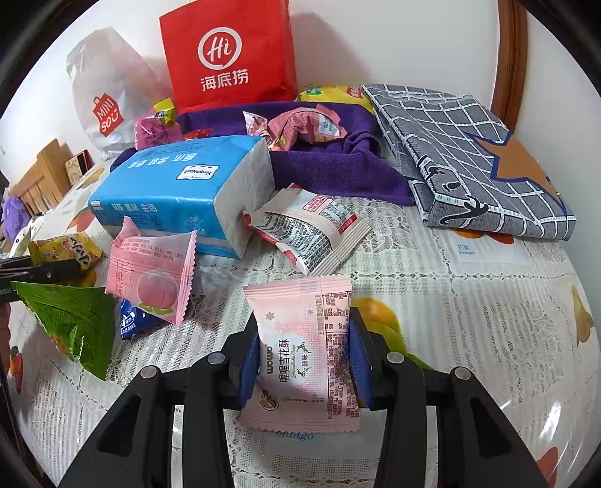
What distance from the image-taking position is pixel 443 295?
0.130 m

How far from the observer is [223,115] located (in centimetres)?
33.7

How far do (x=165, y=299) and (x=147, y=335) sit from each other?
37 mm

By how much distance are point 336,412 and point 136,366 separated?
0.387 feet

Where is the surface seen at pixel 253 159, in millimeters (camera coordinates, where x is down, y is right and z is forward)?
(-67, -36, 150)

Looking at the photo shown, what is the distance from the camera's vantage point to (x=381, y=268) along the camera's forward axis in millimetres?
146

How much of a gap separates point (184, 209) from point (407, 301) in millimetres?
143

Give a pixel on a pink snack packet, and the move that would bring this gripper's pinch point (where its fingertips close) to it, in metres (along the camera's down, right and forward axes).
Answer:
(304, 360), offset (0.011, -0.002, -0.031)

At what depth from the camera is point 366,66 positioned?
0.344 metres

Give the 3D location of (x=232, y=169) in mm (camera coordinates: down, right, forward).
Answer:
(-51, -44, 127)

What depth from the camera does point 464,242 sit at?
0.520 feet

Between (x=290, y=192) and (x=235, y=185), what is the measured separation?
0.058 metres

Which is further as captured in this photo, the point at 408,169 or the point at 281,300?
the point at 408,169

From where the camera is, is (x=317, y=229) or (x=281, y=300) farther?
(x=317, y=229)

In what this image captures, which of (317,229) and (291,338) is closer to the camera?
(291,338)

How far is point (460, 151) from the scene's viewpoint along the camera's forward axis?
0.221 metres

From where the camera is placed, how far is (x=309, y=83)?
38.6 centimetres

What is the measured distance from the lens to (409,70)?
32.9cm
